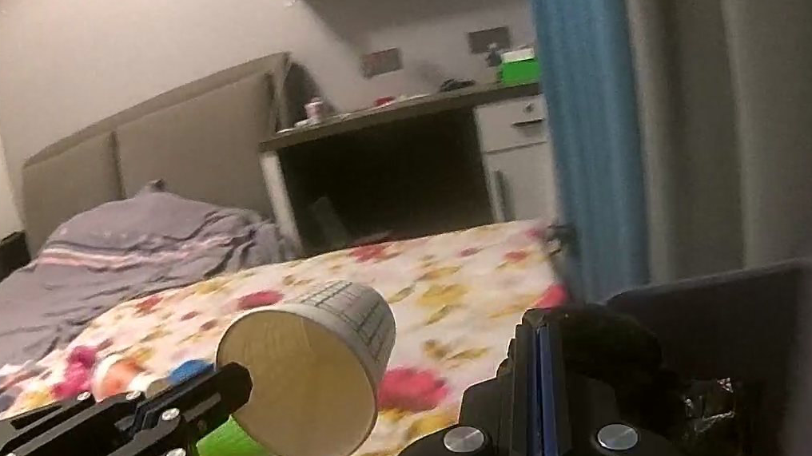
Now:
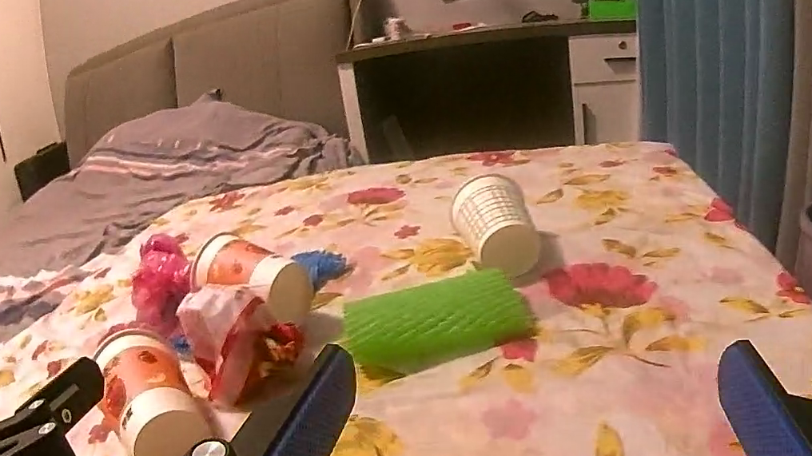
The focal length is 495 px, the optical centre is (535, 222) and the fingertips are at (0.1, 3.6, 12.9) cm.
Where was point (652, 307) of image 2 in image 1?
[439, 412]
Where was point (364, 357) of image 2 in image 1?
out of view
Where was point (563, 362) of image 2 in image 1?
out of view
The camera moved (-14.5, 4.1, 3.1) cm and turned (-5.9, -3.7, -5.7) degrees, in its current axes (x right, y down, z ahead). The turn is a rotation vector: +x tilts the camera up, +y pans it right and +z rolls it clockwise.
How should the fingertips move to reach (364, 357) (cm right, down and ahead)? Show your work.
In image 1: out of view, so can't triangulate
Estimated depth ~ 28.9 cm
Right of the camera ~ -10.7 cm
Down from the camera ~ 8.5 cm
From the fingertips = (right, down, depth) - fingertips = (-10.7, 8.5, 28.9) - (0.1, 3.6, 12.9) = (-10.8, 4.9, 16.0) cm
Between the fingers? no
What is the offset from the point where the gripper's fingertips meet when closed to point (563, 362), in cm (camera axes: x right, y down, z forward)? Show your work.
In image 1: out of view, so can't triangulate
Estimated depth ~ 29.6 cm
Right of the camera ~ 1.7 cm
Down from the camera ~ 8.6 cm
From the fingertips = (right, down, depth) - fingertips = (1.7, 8.6, 29.6) - (0.1, 3.6, 12.9) = (1.6, 5.0, 16.7) cm
Between the fingers? no
